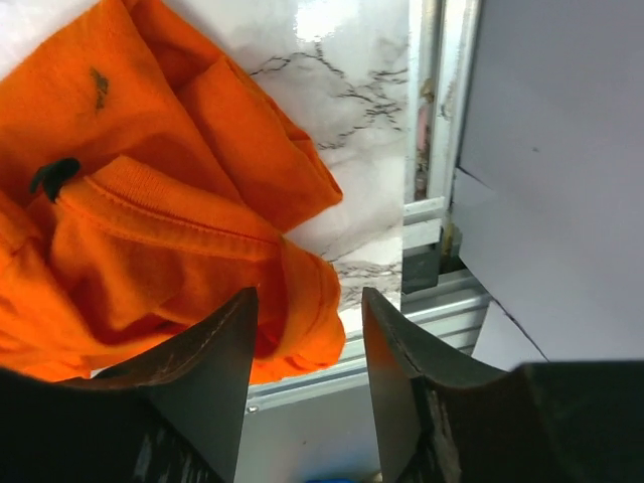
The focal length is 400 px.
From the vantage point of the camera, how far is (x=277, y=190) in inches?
5.81

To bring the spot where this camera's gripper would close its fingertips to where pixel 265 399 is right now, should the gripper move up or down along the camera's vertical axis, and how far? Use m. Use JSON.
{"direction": "down", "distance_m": 0.112}

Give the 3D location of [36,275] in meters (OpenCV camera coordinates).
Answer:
(-0.085, 0.009, 0.115)

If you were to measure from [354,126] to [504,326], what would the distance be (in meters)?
0.19

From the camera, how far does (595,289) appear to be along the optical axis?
0.18 meters

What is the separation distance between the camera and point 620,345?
178mm

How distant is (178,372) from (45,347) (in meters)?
0.10

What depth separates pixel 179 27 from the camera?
0.406 feet

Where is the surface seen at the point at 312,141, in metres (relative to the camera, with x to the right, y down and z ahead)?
(-0.005, -0.044, 0.171)

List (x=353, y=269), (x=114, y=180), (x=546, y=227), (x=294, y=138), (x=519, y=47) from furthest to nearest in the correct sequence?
(x=353, y=269), (x=546, y=227), (x=519, y=47), (x=294, y=138), (x=114, y=180)

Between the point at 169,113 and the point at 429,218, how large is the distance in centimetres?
17.2

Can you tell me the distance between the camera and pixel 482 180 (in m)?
0.24

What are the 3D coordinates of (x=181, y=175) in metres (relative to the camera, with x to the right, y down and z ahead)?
(-0.048, -0.023, 0.131)

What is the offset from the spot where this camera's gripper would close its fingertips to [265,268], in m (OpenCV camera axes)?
(-0.016, -0.010, 0.000)

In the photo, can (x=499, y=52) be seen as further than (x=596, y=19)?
Yes

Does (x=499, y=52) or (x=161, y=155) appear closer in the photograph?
(x=161, y=155)

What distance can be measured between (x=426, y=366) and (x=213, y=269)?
90mm

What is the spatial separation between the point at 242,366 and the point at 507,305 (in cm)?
20.5

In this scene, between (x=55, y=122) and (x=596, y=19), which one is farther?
(x=596, y=19)

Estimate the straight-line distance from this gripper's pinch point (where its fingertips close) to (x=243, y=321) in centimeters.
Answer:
3.3

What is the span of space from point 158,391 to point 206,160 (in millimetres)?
87

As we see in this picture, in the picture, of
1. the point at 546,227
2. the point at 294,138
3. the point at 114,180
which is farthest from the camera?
the point at 546,227

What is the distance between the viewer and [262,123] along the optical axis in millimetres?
132

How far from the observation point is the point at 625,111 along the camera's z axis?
143 mm

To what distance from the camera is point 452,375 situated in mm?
69

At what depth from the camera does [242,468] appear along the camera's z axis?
43.9 cm

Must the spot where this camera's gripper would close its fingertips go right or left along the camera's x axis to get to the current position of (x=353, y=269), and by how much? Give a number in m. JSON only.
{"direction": "right", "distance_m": 0.023}
